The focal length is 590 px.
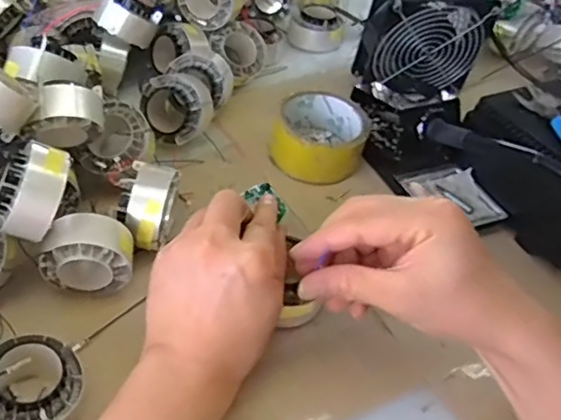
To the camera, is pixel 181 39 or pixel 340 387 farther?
pixel 181 39

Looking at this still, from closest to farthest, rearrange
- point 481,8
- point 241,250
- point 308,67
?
point 241,250
point 481,8
point 308,67

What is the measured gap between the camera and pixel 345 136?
60.4 cm

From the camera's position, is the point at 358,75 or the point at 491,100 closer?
the point at 491,100

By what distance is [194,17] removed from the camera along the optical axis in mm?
609

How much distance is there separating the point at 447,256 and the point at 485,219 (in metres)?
0.197

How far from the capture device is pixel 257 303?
0.362 metres

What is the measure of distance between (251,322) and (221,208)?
0.075 metres

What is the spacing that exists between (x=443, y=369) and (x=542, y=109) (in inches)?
9.47

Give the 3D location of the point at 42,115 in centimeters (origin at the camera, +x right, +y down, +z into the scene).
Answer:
(-17.9, -7.0, 41.6)

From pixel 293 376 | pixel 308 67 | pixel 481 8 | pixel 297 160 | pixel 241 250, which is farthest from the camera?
pixel 308 67

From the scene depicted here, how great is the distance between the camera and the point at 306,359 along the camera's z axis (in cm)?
43.8

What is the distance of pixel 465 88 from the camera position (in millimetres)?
734

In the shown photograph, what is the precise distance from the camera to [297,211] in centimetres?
53.5

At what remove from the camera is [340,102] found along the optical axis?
587 millimetres

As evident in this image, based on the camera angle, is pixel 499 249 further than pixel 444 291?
Yes

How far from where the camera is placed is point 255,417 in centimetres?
40.1

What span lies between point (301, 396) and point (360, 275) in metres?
0.099

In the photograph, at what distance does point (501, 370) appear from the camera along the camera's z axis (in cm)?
39.5

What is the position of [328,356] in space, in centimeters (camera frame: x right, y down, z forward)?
(3.2, 10.4, 44.5)

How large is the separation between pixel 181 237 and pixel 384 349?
0.178 metres

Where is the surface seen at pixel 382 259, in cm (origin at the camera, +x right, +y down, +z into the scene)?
(6.7, 3.2, 42.3)
